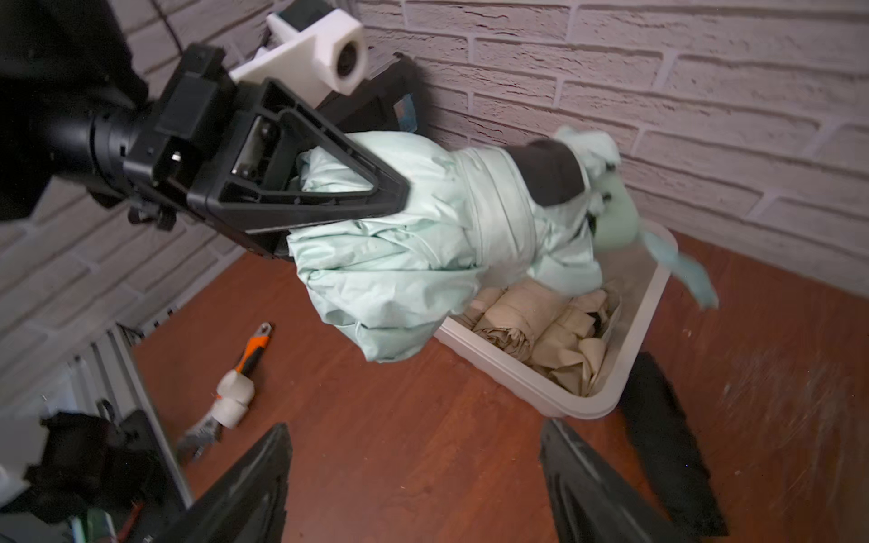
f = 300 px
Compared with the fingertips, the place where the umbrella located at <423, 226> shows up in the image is higher.
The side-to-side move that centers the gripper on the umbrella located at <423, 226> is 0.1 centimetres right.
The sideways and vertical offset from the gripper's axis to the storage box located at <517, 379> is 8.4 centimetres right and 11.4 centimetres down.
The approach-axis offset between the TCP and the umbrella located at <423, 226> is 8.7 centimetres.
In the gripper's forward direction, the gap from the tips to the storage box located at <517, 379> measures 13.6 centimetres.
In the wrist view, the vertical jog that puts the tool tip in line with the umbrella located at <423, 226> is 3.5 centimetres up.
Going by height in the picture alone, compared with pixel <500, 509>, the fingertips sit higher.
